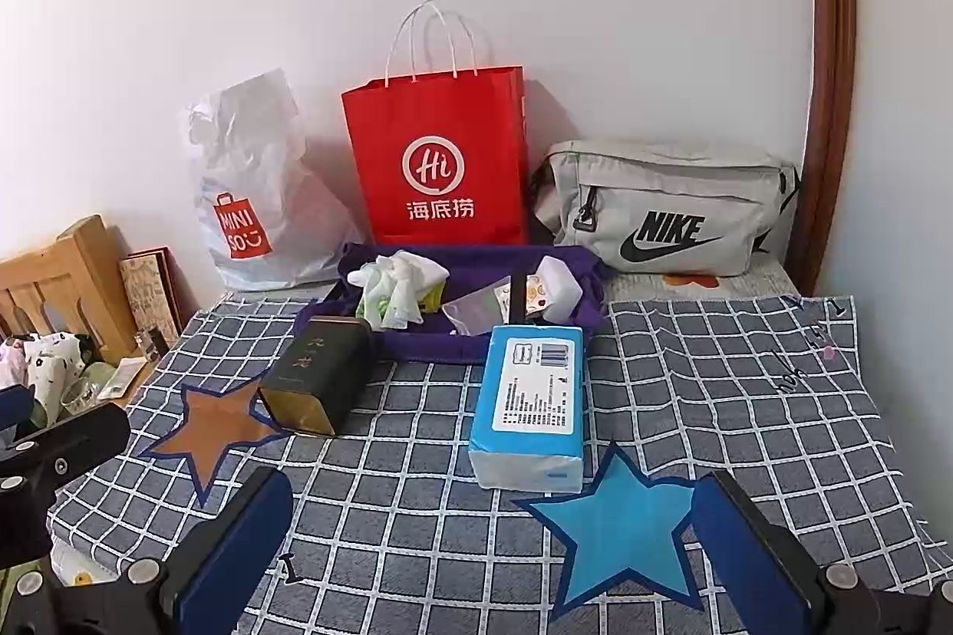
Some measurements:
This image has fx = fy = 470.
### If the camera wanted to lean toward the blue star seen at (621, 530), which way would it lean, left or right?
Right

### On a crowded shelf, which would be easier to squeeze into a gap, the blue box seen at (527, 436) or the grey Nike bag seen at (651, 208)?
The blue box

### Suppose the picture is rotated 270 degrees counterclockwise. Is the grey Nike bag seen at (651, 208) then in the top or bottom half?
Bottom

